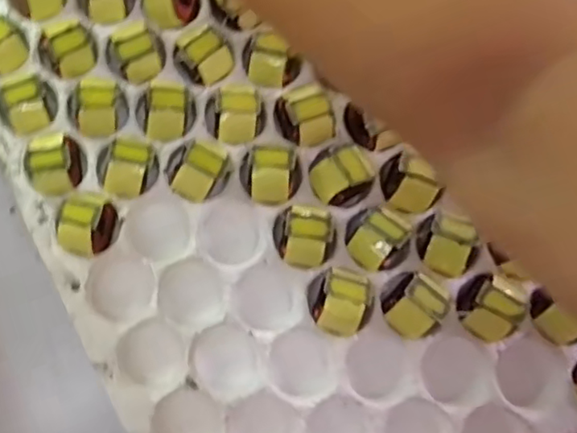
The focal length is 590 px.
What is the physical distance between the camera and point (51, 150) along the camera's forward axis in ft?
0.94

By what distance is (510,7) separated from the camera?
195 millimetres

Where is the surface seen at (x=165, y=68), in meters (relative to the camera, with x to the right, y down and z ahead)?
(-0.072, -0.083, 0.325)

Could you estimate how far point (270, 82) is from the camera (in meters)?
0.33

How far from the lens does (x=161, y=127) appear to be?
12.17 inches

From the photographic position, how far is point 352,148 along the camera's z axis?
0.33 metres

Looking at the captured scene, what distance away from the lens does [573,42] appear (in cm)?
19.3

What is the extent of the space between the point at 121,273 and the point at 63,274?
0.04 metres

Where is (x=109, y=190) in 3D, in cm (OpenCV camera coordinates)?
(-9.7, -1.4, 30.1)

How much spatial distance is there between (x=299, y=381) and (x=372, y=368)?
39mm

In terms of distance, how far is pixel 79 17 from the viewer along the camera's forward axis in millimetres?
316

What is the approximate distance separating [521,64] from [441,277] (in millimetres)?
158

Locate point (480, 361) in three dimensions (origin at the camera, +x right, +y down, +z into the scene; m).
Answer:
(0.092, 0.074, 0.331)

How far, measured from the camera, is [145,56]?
0.31 metres

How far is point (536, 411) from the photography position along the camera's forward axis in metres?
0.33
